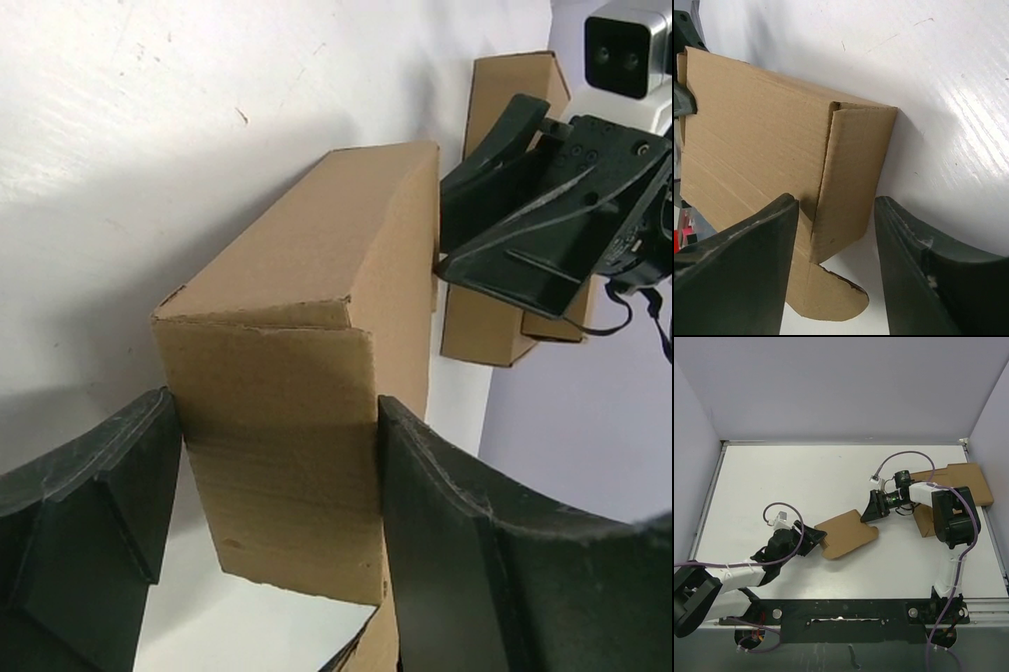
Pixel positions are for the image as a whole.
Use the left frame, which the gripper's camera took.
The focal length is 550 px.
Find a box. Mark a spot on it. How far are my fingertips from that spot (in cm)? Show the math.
Where the fingertips would meet: at (277, 400), depth ≈ 15.0 cm
Box: at (302, 280), depth ≈ 13.4 cm
Forward = object depth - fingertip depth = 13.4 - 15.0 = -1.6 cm
Right of the fingertips ≈ 0.7 cm
Down from the fingertips ≈ -3.1 cm
Straight-line distance = √(forward² + right² + down²) = √((-1.6)² + 0.7² + (-3.1)²) = 3.6 cm
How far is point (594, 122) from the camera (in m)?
0.294
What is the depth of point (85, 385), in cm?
17.0
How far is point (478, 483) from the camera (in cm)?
8.5
